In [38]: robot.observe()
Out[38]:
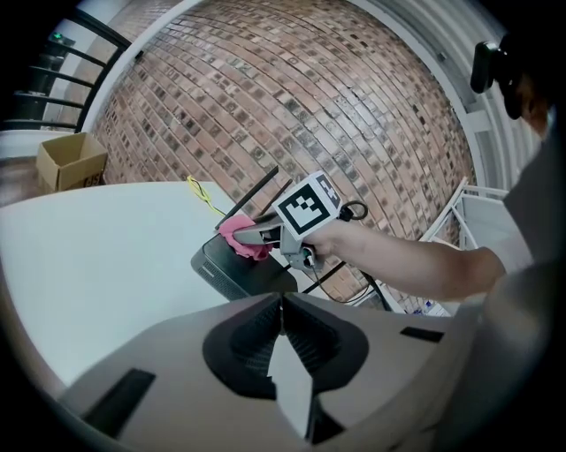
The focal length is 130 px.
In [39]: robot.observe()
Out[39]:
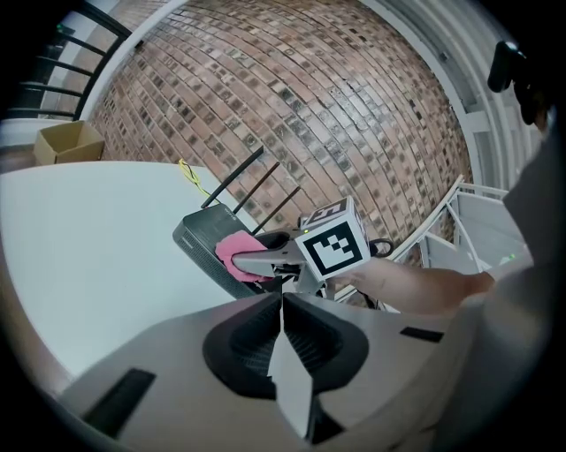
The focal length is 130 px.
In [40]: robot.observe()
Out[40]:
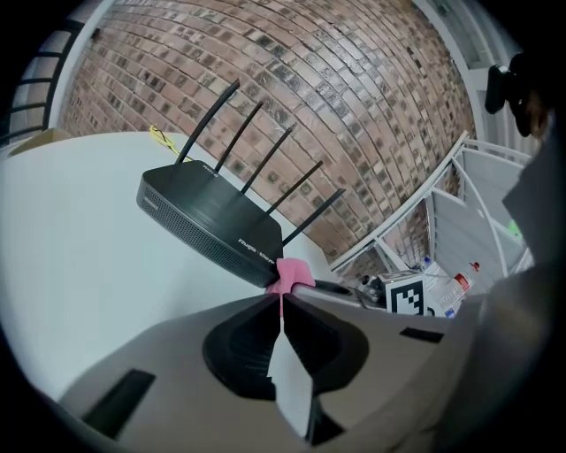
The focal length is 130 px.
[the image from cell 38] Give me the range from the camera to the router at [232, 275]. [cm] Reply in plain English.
From the lens, the router at [232, 275] is about 20.6 cm away.

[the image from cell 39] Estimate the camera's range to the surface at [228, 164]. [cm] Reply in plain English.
The surface at [228, 164] appears at a camera distance of 52.2 cm.

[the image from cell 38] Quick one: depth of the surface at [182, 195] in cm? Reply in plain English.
Measured from the camera, the surface at [182, 195] is 29.8 cm away.

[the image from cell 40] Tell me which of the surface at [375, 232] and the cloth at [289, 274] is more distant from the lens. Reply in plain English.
Checking the surface at [375, 232] against the cloth at [289, 274], the farther from the camera turns out to be the surface at [375, 232].

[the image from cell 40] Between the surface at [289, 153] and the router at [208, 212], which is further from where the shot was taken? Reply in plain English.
Comparing how far the router at [208, 212] and the surface at [289, 153] are from the camera, the farther is the surface at [289, 153].

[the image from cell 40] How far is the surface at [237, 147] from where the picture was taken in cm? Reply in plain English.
The surface at [237, 147] is at a depth of 44.2 cm.

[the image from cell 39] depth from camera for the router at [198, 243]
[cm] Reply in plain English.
The camera depth at the router at [198, 243] is 19.4 cm.

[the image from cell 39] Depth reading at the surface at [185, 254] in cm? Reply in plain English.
The camera depth at the surface at [185, 254] is 20.2 cm.

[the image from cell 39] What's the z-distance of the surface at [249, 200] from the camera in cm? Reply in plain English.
The distance from the camera to the surface at [249, 200] is 56.8 cm.

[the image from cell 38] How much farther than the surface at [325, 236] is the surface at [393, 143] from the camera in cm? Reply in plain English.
Taking the surface at [325, 236] as the reference, the surface at [393, 143] is farther away by 27.3 cm.

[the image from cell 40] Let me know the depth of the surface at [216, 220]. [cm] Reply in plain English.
The camera depth at the surface at [216, 220] is 17.7 cm.

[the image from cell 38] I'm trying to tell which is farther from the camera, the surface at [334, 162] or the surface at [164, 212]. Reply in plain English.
Between the surface at [334, 162] and the surface at [164, 212], the object deeper in the scene is the surface at [334, 162].

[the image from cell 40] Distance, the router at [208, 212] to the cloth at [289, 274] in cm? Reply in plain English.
distance from the router at [208, 212] to the cloth at [289, 274] is roughly 15.0 cm

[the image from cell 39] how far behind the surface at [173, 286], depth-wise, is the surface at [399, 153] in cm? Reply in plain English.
The depth of the surface at [399, 153] minus the depth of the surface at [173, 286] comes out to 34.7 cm.

